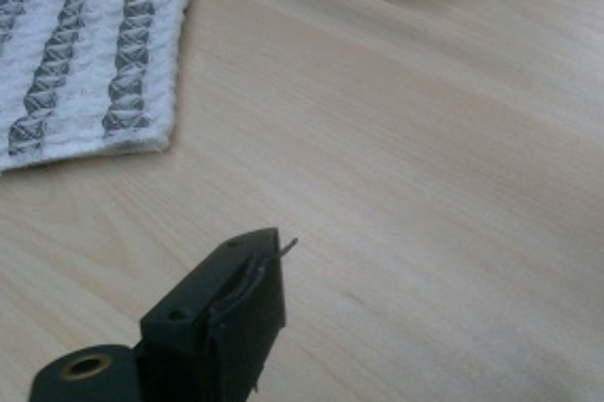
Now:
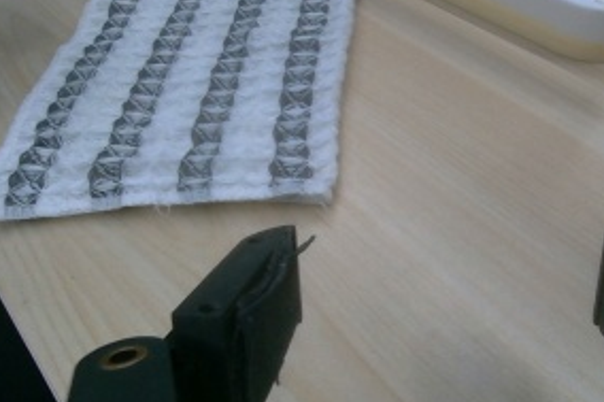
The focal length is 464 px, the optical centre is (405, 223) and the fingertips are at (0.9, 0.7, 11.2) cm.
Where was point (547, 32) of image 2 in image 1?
out of view
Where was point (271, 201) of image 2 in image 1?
[108, 153]
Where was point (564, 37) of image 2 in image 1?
out of view
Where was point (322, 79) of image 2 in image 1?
[156, 38]
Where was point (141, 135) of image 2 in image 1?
out of view
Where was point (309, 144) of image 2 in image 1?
[144, 98]
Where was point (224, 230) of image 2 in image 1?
[64, 187]
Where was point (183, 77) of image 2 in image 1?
[17, 53]
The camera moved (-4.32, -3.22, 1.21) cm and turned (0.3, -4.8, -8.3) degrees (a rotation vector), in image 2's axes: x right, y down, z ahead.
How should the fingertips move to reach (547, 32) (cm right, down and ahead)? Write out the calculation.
Match in image 1: out of view, so can't triangulate
Depth ≈ 20.4 cm
Right of the camera = (x - centre x) × depth / focal length = (547 - 405) × 20.4 / 464 = 6.2 cm
Down from the camera = (y - centre y) × depth / focal length = (32 - 223) × 20.4 / 464 = -8.4 cm
Offset = (right, down, depth) - fingertips = (6.2, -8.4, 20.4) - (0.9, 0.7, 11.2) = (5.3, -9.1, 9.2) cm
Between the fingers? no
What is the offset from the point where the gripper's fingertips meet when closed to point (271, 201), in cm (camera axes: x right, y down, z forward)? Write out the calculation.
Match in image 1: (108, 153)
Lens distortion: small
Corrected for the turn = (108, 153) rotated by (-0.3, 4.8, 8.3) degrees = (172, 121)
Shift in x = 172 - 271 = -99 px
Pixels from centre = 172 - 405 = -233 px
Depth = (focal length × move right - pixels from centre × move ahead) / shift = (464 × (-4.32) - (-233) × 1.21) / (-99) = (-2004.48 - (-281.93)) / (-99) = -1722.55 / (-99) = 17.4 cm
Right of the camera = (x - centre x) × depth / focal length = (271 - 405) × 17.4 / 464 = -5.0 cm
Down from the camera = (y - centre y) × depth / focal length = (201 - 223) × 17.4 / 464 = -0.8 cm
Offset = (right, down, depth) - fingertips = (-5.0, -0.8, 17.4) - (0.9, 0.7, 11.2) = (-5.9, -1.5, 6.2) cm
Between the fingers? no
